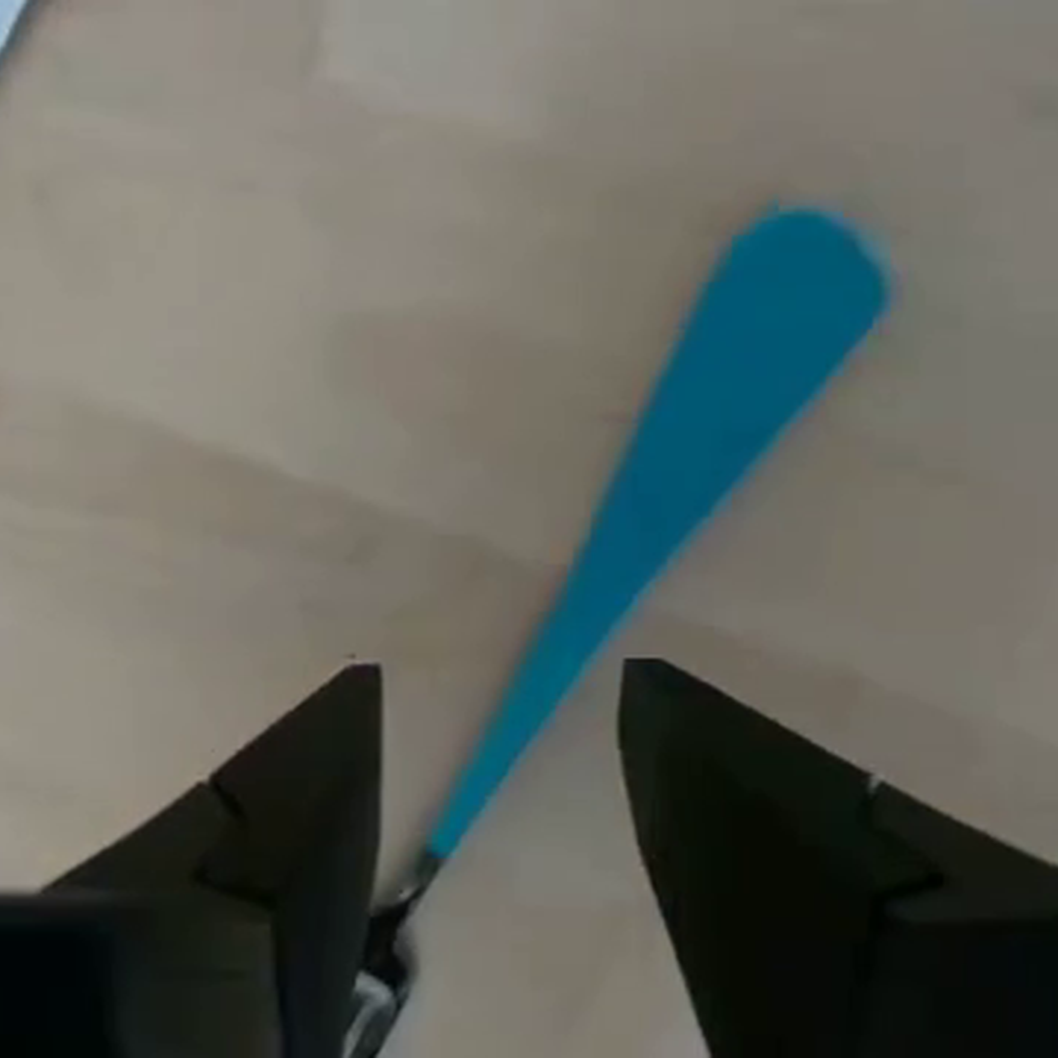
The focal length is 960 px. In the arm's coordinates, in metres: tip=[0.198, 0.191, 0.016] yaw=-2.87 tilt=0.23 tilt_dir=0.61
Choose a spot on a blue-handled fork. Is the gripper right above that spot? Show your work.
Blue-handled fork: pixel (656, 530)
Where the gripper would land: (521, 600)
Gap right in the picture: about 0.017 m
Gap up in the picture: about 0.012 m
Picture right, in the arm's axes = (cos(yaw), sin(yaw)) = (cos(-2.87), sin(-2.87)) = (-0.963, -0.268)
Picture up, in the arm's axes = (-sin(yaw), cos(yaw)) = (0.268, -0.963)
Move = gap right * picture right + gap up * picture up = 0.017 * (-0.963, -0.268) + 0.012 * (0.268, -0.963) = (-0.013, -0.016) m
New position = tip + move = (0.198, 0.191) + (-0.013, -0.016) = (0.185, 0.175) m
Length of the move = sqrt((-0.013)^2 + (-0.016)^2) = 0.021 m
Lined up (within 0.02 m)? 0.021 >= 0.02, so no
